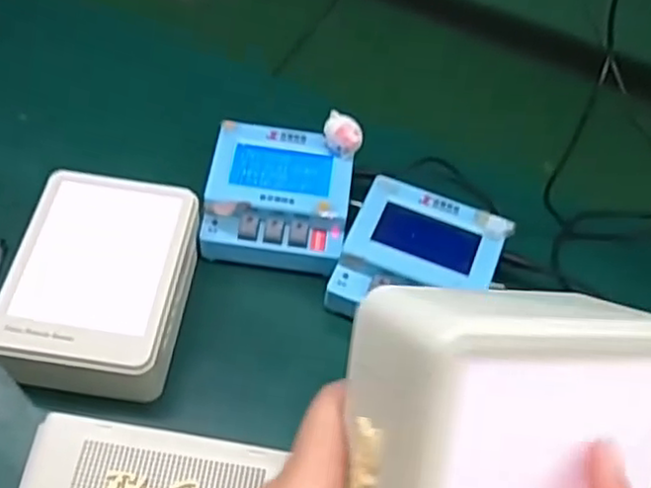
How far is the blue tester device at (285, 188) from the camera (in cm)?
50.0
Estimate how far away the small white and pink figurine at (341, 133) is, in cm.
49.1
